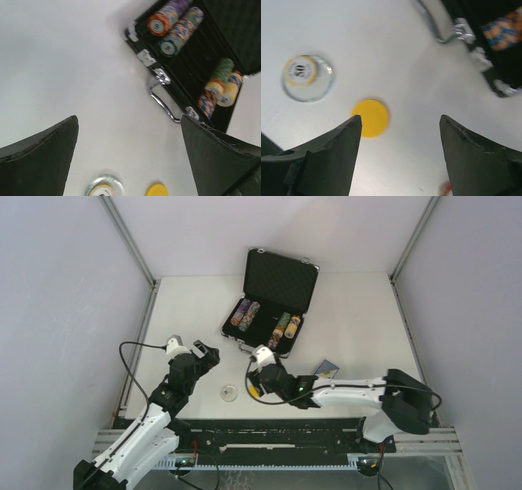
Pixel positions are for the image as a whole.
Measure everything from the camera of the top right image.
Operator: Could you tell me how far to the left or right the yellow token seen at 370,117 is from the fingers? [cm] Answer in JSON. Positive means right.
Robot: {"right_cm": -4.0}
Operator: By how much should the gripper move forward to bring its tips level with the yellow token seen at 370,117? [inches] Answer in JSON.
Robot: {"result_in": 1.7}
